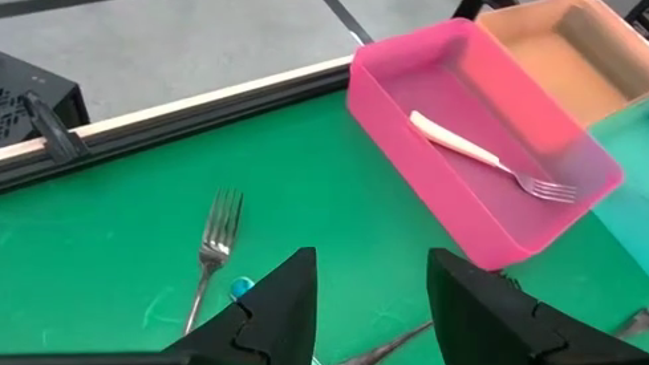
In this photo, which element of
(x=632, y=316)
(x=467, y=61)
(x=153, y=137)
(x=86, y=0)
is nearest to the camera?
(x=153, y=137)

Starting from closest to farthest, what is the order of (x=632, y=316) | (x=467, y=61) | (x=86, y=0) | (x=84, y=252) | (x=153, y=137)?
(x=84, y=252)
(x=153, y=137)
(x=632, y=316)
(x=467, y=61)
(x=86, y=0)

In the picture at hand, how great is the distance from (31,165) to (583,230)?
0.536 meters

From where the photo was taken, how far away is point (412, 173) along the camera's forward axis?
425 mm

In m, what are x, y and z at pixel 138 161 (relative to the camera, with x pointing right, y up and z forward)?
(-0.163, 0.019, 0.381)

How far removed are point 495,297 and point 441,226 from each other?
357 mm

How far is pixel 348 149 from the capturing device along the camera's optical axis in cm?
44.5

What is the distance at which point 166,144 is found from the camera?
39.6 centimetres

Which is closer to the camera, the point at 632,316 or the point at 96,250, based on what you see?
the point at 96,250

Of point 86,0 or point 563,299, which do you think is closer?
point 563,299

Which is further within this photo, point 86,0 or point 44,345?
point 86,0

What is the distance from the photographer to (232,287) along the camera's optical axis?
1.117ft

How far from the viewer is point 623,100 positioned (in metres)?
0.624

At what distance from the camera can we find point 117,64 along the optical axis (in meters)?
1.502

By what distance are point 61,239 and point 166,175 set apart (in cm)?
9.4

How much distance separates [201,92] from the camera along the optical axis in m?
1.521

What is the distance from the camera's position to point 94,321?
1.000 ft

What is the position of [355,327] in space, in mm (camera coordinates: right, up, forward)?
(25, -118, 346)

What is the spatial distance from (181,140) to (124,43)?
137.5 cm

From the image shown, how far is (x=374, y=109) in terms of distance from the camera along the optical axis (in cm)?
43.1

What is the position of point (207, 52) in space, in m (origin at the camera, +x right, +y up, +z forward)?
(-0.438, 0.488, 1.632)

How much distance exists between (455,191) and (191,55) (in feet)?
4.748

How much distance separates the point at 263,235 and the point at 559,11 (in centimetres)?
57.6
